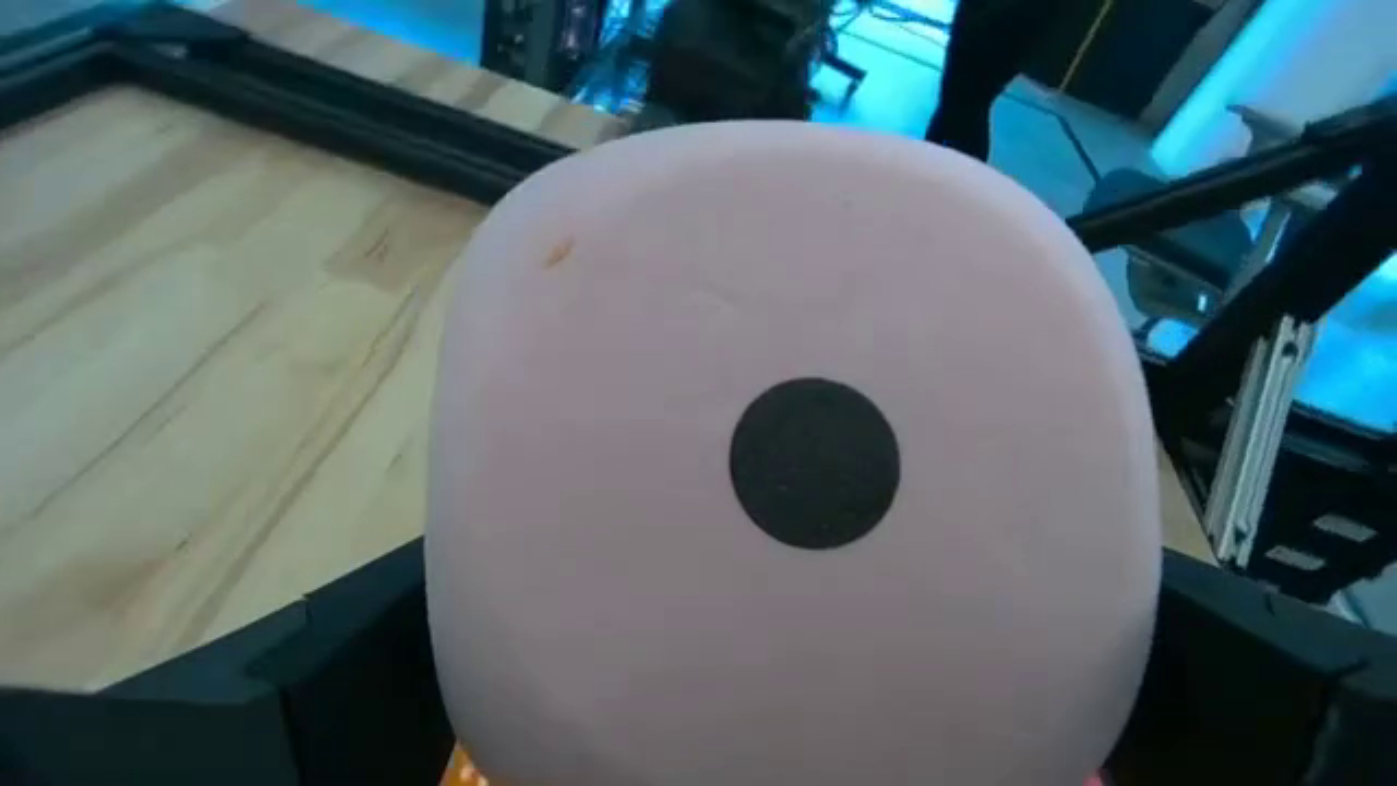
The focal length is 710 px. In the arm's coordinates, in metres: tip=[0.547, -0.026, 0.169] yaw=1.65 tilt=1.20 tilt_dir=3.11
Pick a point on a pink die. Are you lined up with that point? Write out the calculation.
Pink die: pixel (793, 527)
Where the gripper would land if lowered vertically: (768, 523)
Error right in the image ≈ -0.011 m (measured parallel to the ground, though from here the point appears right of the landing spot)
Error up in the image ≈ -0.029 m
Image right, in the arm's axes = (cos(yaw), sin(yaw)) = (cos(1.65), sin(1.65)) = (-0.079, 0.997)
Image up, in the arm's axes = (-sin(yaw), cos(yaw)) = (-0.997, -0.079)
Move = error right · image right + error up · image up = -0.011 · (-0.079, 0.997) + (-0.029) · (-0.997, -0.079) = (0.030, -0.009) m
New position = tip + move = (0.547, -0.026) + (0.030, -0.009) = (0.577, -0.035) m
Distance to move = √(0.030² + (-0.009)²) = 0.031 m
Lined up (within 0.02 m)? 0.031 ≥ 0.02, so no
